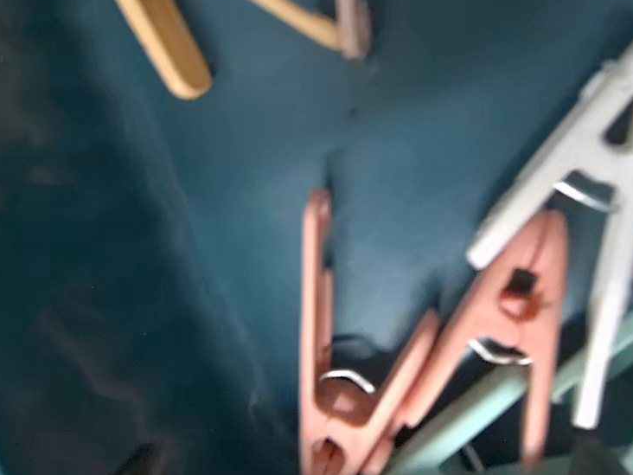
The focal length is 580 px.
The loose clothespins near column 402, row 387 lies at roughly 146 millimetres from the camera.
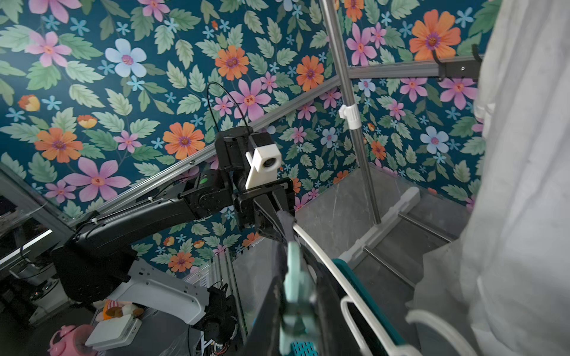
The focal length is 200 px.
Pixel column 196, row 333 lies at roughly 619 millimetres from the camera.
